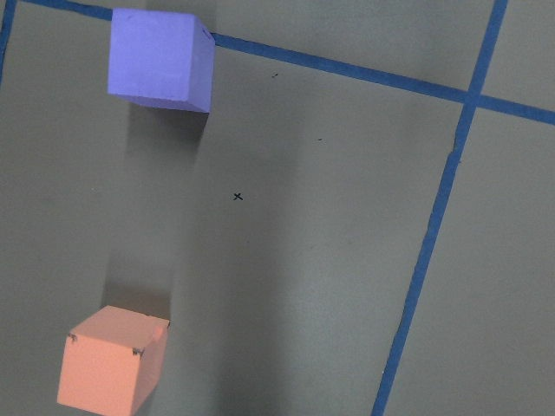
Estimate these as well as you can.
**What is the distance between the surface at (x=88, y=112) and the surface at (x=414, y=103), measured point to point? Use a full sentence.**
A string stretched from the surface at (x=88, y=112) to the surface at (x=414, y=103) would measure 27.7 cm.

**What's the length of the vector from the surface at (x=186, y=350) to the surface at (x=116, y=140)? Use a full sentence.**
A straight line from the surface at (x=186, y=350) to the surface at (x=116, y=140) would be 19.7 cm long.

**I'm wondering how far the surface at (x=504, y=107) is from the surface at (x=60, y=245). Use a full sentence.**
Between the surface at (x=60, y=245) and the surface at (x=504, y=107), the distance is 39.8 cm.

